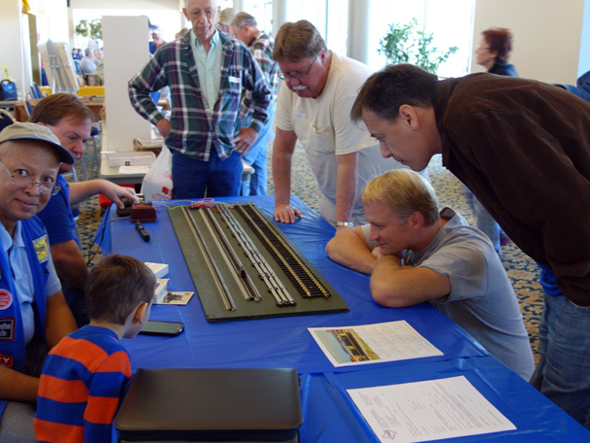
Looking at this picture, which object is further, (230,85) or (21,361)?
(230,85)

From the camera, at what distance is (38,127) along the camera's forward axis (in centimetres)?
144

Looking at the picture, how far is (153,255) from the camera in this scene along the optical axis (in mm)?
2007

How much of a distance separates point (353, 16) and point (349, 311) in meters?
8.92

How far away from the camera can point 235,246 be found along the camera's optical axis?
2.08m

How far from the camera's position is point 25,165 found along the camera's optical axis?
1394mm

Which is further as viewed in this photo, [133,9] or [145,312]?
[133,9]

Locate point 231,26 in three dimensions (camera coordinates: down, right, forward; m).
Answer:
(-1.82, -0.60, 5.34)

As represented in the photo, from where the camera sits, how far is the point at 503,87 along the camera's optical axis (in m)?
1.15

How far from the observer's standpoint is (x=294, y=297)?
1.66 metres

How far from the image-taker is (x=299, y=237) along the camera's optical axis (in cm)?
225

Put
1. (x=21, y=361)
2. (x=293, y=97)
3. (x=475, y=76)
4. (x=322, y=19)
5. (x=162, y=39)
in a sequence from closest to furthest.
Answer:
(x=475, y=76) → (x=21, y=361) → (x=293, y=97) → (x=162, y=39) → (x=322, y=19)

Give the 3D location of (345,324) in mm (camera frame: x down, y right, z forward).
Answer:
(270, 132, 1527)

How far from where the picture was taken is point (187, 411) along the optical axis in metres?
1.02

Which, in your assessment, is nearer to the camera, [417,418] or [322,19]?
[417,418]

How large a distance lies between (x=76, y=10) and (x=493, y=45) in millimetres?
35142

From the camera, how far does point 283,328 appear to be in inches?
58.6

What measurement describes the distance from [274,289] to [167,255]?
50 centimetres

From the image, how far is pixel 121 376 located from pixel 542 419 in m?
0.83

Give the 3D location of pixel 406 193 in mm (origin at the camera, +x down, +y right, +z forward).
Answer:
(-79, 313, 1643)

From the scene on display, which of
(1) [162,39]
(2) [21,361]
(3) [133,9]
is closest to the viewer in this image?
(2) [21,361]

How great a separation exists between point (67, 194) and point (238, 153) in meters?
1.29

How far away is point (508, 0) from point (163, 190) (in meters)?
4.46
